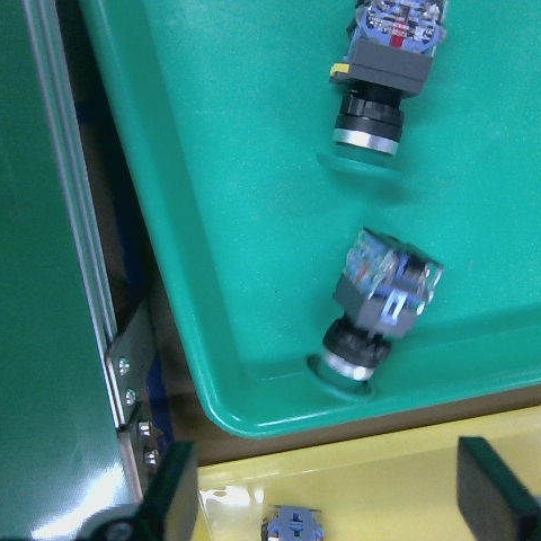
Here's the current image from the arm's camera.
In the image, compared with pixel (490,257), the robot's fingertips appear lower.
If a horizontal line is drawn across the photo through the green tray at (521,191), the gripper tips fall below it.
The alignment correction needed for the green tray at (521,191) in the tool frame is 10.3 centimeters right and 8.5 centimeters up.
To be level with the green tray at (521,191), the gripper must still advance 10.7 centimeters.
